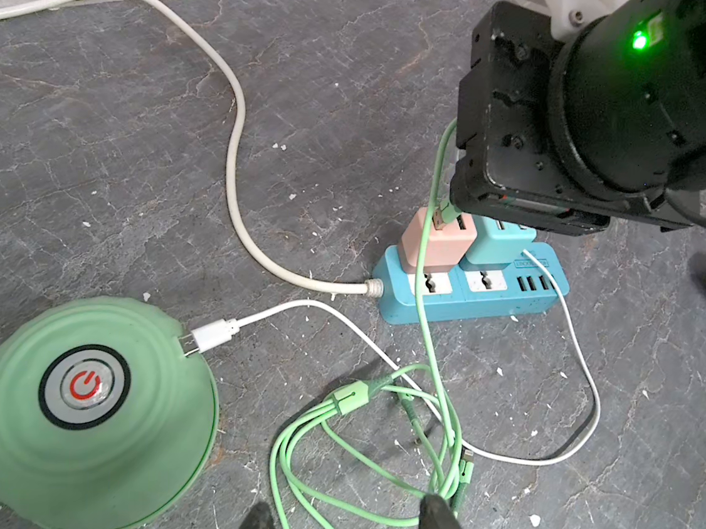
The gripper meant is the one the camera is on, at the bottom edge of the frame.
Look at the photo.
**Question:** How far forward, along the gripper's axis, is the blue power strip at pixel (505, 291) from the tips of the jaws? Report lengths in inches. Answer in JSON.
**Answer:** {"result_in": 9.2}

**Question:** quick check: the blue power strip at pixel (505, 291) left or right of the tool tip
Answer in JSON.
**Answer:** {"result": "right"}

